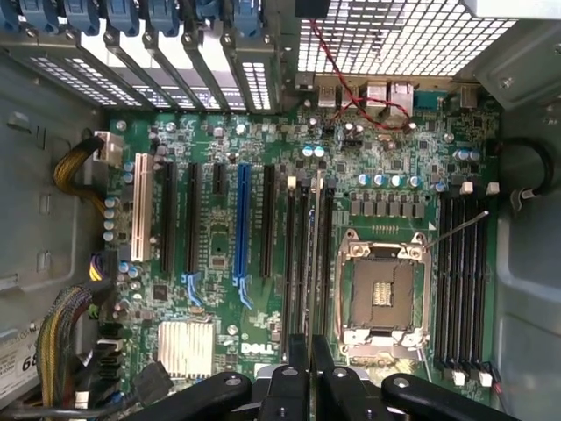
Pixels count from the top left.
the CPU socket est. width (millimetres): 77
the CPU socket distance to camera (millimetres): 282
